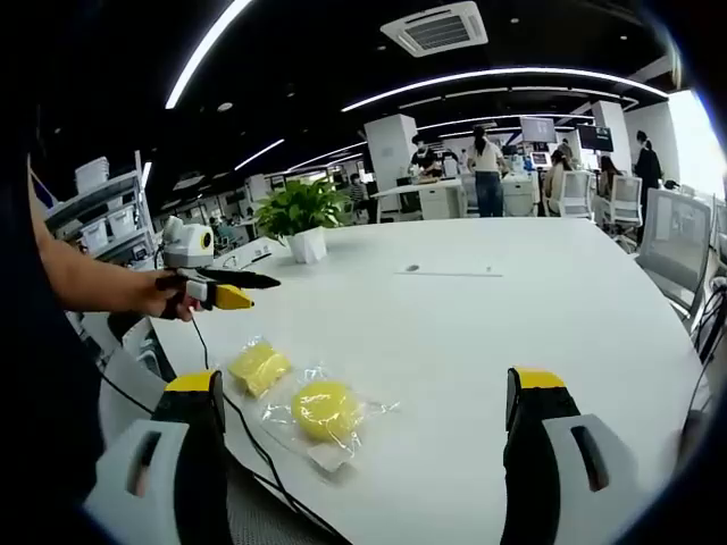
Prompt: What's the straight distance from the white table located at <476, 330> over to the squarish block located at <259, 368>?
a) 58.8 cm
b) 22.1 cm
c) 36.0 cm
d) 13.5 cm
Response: c

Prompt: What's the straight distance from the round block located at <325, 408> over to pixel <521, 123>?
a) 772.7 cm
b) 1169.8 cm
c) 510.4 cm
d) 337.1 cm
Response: d

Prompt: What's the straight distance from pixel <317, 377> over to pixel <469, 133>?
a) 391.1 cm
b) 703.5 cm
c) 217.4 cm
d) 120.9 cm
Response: b

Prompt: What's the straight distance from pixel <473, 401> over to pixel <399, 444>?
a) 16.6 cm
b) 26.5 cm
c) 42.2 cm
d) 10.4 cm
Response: d

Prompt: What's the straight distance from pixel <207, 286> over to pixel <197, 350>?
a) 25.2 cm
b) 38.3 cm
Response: b

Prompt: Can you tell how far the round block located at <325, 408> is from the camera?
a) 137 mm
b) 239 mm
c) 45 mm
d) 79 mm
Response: b

